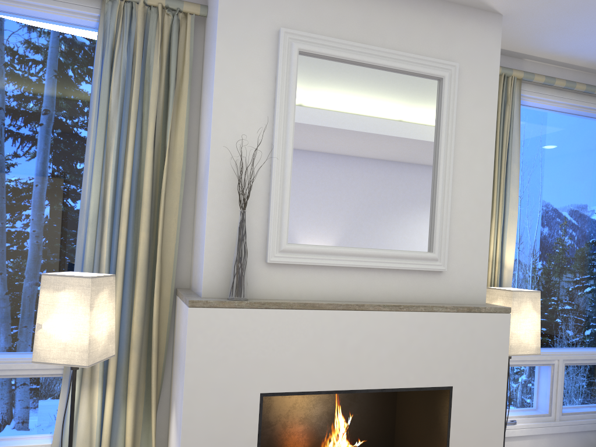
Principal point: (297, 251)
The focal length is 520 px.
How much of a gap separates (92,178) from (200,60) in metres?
0.73

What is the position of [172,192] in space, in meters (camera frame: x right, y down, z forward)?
(-0.55, -0.26, 2.27)

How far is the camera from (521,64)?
2.94m

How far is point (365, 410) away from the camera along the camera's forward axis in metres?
2.64

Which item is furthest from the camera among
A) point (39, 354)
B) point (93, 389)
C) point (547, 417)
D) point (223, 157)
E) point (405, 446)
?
point (547, 417)

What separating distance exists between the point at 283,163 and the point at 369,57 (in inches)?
23.5

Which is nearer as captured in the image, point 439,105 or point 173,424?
point 173,424

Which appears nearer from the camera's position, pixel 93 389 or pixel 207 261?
pixel 207 261

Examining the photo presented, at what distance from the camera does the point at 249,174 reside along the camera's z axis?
2.05m

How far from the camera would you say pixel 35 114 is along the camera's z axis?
7.28 ft

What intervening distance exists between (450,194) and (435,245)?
243 millimetres

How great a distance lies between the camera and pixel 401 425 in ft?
8.64

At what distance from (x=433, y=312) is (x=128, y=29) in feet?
5.84

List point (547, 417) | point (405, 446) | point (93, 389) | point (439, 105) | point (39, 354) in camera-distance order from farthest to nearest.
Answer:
1. point (547, 417)
2. point (405, 446)
3. point (439, 105)
4. point (93, 389)
5. point (39, 354)

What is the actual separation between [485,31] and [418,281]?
1.21 m

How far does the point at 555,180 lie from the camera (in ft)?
10.3

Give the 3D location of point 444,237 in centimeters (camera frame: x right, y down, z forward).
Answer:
(66, -6, 232)

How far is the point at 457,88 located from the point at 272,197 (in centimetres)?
100

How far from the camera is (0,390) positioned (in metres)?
2.15

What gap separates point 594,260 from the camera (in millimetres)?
3252

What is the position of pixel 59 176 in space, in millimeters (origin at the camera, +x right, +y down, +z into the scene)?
(-1044, -329, 2257)

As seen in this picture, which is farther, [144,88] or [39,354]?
[144,88]

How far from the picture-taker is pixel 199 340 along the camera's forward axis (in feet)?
6.25
